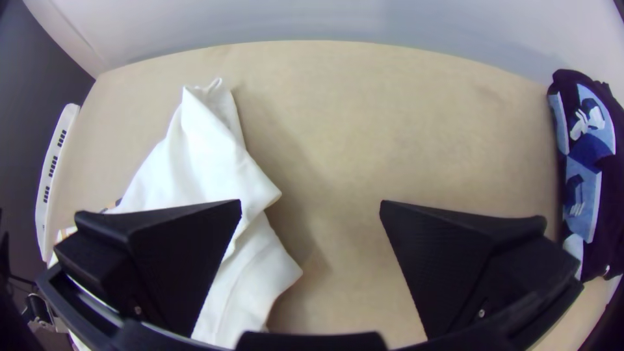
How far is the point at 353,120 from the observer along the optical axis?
0.169 metres

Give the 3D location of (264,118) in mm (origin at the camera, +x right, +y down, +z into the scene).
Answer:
(-41, -26, 187)

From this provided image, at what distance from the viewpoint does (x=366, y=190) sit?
146 mm

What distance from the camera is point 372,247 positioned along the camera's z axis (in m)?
0.130

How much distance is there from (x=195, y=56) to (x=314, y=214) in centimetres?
26.5

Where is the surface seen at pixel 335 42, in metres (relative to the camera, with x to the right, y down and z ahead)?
(0.023, -0.109, 0.210)

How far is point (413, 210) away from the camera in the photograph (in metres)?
0.077

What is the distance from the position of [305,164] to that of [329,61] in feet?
0.337

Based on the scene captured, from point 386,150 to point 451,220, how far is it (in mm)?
101

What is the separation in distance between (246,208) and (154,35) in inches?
23.46

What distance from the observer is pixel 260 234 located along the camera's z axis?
0.125 metres

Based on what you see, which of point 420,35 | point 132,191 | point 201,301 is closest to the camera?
point 201,301

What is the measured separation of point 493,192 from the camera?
0.122 m

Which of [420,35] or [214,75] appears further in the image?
[420,35]

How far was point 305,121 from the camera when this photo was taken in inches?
6.97

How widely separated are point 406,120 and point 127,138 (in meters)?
0.341

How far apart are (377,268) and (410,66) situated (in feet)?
0.549

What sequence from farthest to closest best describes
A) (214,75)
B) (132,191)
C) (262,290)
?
(214,75) > (132,191) > (262,290)

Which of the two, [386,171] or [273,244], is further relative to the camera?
[386,171]

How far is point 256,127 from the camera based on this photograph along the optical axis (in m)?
0.185

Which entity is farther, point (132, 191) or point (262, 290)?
point (132, 191)

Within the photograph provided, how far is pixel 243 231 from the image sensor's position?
0.122 meters

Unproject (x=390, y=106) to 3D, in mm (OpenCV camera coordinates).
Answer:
(61, -34, 167)
